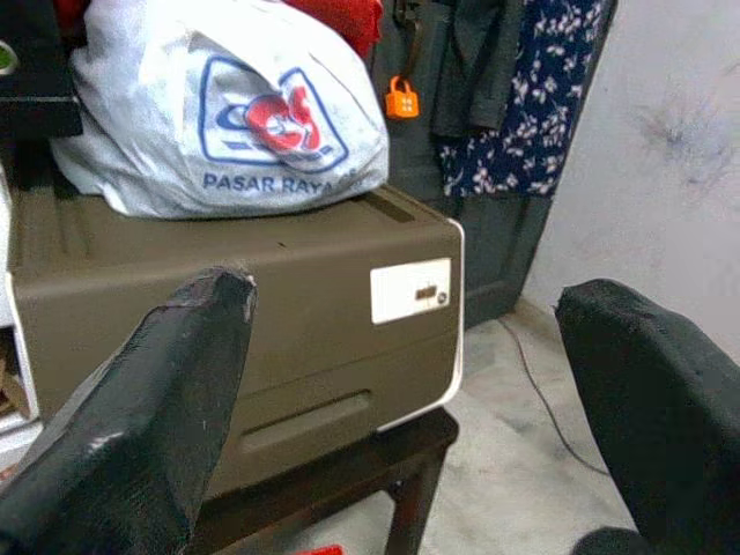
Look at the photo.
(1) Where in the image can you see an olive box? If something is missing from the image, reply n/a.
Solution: [306, 312]
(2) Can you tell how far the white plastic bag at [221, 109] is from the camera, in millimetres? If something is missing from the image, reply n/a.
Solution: 419
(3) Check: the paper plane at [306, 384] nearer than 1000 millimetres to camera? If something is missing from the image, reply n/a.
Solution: n/a
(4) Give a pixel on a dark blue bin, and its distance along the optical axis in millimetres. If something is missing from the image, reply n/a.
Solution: n/a
